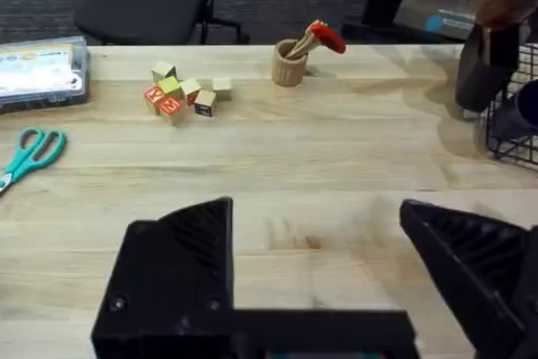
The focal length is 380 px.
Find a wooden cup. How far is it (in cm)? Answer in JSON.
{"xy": [288, 69], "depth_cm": 64.6}
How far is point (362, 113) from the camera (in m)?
0.653
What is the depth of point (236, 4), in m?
1.987
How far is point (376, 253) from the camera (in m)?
0.536
